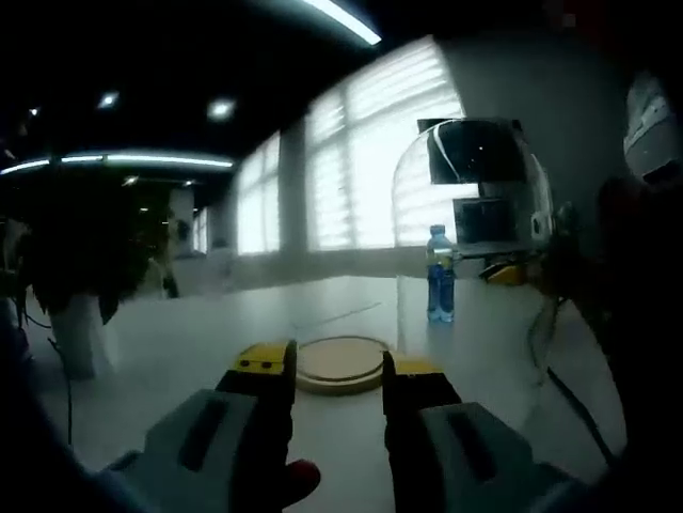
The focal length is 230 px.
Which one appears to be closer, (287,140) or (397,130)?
(397,130)

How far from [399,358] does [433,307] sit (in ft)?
1.305

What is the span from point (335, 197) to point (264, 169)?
1.864 metres

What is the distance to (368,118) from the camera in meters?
1.926

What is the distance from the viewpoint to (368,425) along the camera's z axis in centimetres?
17.2

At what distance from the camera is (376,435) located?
0.155m

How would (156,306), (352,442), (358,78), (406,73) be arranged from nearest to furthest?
(352,442), (156,306), (406,73), (358,78)

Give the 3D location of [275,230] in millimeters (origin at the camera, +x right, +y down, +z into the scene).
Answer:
(-978, -257, 3012)

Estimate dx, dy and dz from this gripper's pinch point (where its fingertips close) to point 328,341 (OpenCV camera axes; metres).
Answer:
(-0.030, 0.112, 0.249)

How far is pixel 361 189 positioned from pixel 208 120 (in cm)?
258.1

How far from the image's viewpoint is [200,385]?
8.60 inches

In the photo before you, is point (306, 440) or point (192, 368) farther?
point (192, 368)

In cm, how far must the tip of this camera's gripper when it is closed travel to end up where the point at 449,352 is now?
27.3

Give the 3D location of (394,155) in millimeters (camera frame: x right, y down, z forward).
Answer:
(399, -780, 1747)

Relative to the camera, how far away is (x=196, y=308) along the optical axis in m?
0.656

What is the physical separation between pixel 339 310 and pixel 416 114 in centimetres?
169.3

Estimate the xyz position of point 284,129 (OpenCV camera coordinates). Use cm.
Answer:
(-94.7, -181.0, 300.7)

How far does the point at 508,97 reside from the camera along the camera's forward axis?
0.963 m

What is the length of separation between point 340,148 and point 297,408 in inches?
92.00

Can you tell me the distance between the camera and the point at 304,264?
8.360ft

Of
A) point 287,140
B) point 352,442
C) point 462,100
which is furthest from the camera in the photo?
point 287,140

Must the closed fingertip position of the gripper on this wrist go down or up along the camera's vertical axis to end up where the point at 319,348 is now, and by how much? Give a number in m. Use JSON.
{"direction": "down", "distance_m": 0.113}

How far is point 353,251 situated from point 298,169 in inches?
54.83

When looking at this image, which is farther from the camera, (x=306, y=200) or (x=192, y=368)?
(x=306, y=200)

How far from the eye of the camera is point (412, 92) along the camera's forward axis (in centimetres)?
156.4

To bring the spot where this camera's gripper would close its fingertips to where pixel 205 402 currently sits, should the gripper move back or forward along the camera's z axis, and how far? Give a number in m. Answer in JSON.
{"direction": "back", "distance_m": 0.075}

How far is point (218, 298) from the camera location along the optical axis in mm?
831
